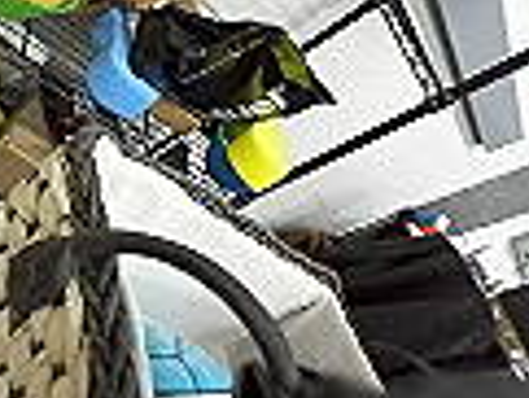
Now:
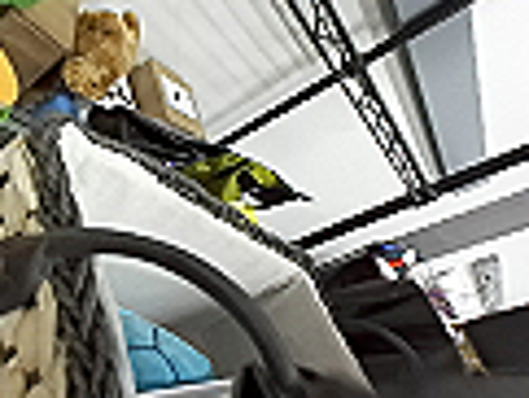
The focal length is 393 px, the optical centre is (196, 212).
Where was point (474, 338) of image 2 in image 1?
[509, 308]
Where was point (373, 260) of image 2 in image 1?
[404, 224]
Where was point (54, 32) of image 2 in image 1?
out of view
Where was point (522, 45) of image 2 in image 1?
out of view
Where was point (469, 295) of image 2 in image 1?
[508, 272]
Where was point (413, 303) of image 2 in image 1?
[441, 254]
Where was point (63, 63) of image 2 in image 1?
out of view
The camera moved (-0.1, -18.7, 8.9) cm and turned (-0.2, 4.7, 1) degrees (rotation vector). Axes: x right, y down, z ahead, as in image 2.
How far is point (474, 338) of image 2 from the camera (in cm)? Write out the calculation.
In image 1: (509, 308)
Lens distortion: small
With the camera's turn undone = (509, 308) rotated by (0.2, -4.7, -1) degrees = (461, 296)
Disparity in y = 296 - 338 = -42 px
Pixels from centre = 296 - 212 = 84 px
Depth = (focal length × move down - pixels from centre × move ahead) / disparity = (393 × (-18.7) - 84 × 8.9) / (-42) = (-7349.1 - 747.6) / (-42) = -8096.7 / (-42) = 192.8 cm
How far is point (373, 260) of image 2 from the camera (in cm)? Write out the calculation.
In image 1: (404, 224)
Lens distortion: small
With the camera's turn undone = (404, 224) rotated by (0.2, -4.7, -1) degrees = (365, 219)
Disparity in y = 219 - 260 = -41 px
Pixels from centre = 219 - 212 = 7 px
Depth = (focal length × move down - pixels from centre × move ahead) / disparity = (393 × (-18.7) - 7 × 8.9) / (-41) = (-7349.1 - 62.3) / (-41) = -7411.4 / (-41) = 180.8 cm
